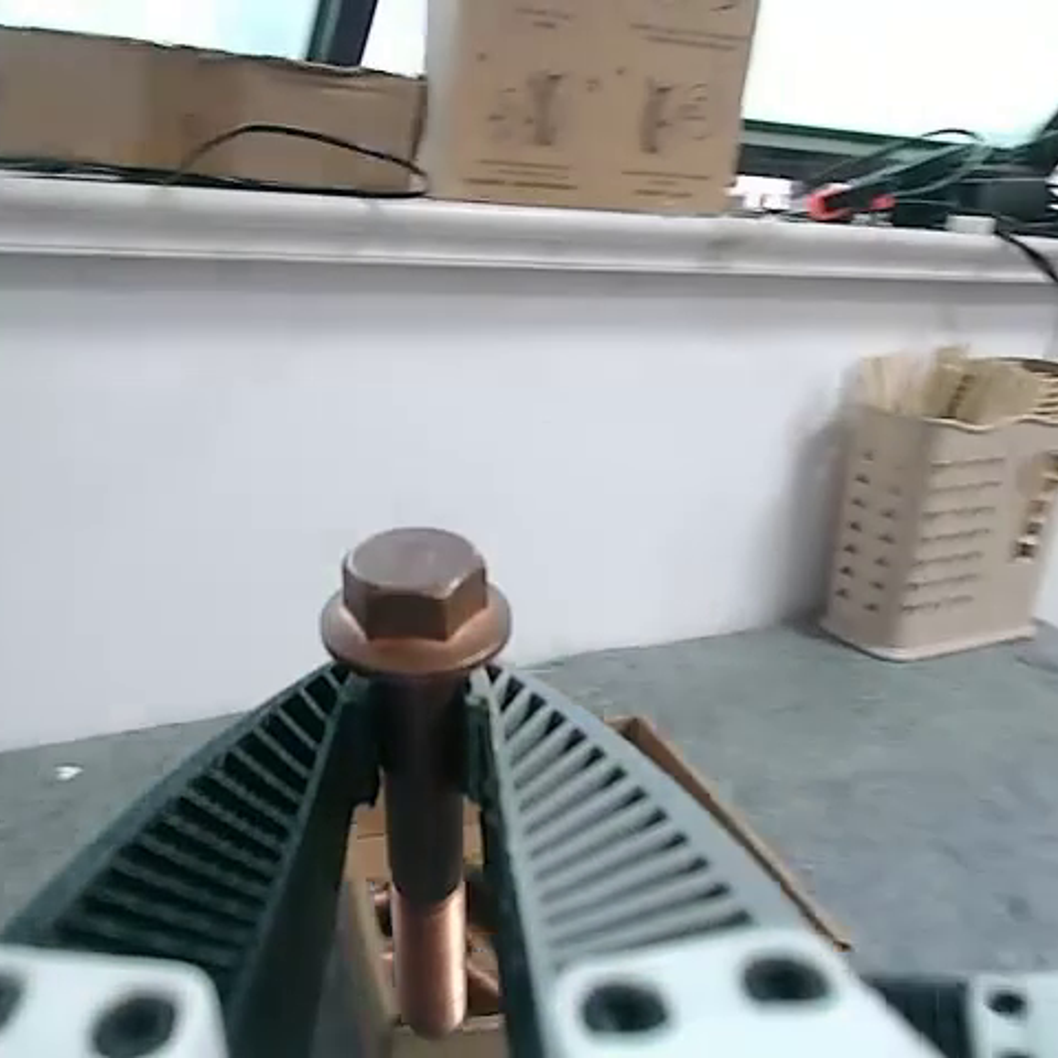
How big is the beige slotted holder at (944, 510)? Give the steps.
Actual size ≈ 23.1 cm
Edges: (927, 655), (972, 358)
Size in pixels = √((972 - 927)² + (655 - 358)²) = 300 px
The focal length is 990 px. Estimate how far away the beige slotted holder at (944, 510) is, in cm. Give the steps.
Depth = focal length · actual size / size in pixels = 990 · 23.1 / 300 = 76.2 cm
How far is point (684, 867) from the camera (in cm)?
9.1
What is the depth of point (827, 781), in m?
0.549
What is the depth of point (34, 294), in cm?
47.0
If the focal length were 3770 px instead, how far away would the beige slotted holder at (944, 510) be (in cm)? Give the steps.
Depth = focal length · actual size / size in pixels = 3770 · 23.1 / 300 = 290.3 cm
